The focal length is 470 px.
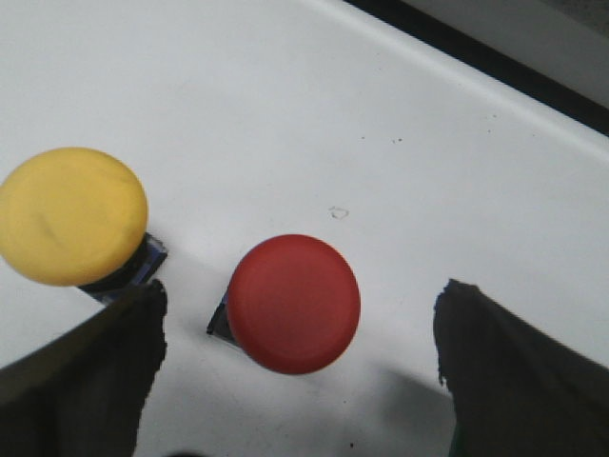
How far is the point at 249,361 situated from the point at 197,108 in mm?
118

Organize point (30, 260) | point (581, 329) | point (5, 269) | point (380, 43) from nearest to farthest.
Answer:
point (30, 260)
point (5, 269)
point (581, 329)
point (380, 43)

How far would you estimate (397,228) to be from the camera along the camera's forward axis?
22.7cm

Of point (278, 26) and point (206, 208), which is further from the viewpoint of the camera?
point (278, 26)

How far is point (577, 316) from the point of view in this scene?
23.5 cm

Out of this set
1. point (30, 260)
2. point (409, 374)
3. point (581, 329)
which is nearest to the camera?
point (30, 260)

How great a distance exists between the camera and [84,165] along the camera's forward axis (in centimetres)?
12.9

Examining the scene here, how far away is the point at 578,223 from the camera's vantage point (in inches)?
9.94

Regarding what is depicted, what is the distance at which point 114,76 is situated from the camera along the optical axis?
0.219 m

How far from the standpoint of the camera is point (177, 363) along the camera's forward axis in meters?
0.187

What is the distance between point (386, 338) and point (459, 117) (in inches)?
4.98

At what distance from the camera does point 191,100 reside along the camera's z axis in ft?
0.734

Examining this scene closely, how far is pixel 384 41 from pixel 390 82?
2.6cm

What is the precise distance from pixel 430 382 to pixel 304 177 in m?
0.109

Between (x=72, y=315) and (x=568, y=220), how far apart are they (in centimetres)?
24.4

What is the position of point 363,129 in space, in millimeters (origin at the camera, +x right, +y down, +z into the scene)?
(30, -40, 240)

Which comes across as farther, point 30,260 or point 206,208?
point 206,208

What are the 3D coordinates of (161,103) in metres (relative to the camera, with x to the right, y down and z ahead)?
(-0.067, -0.049, 0.220)

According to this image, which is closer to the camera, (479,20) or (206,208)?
(206,208)

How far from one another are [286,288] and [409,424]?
0.110 meters

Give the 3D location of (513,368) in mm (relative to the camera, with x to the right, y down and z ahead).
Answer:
(36, 28, 82)

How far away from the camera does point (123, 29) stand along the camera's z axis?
0.227 m

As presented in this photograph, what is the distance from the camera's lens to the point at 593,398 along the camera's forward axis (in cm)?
6.7
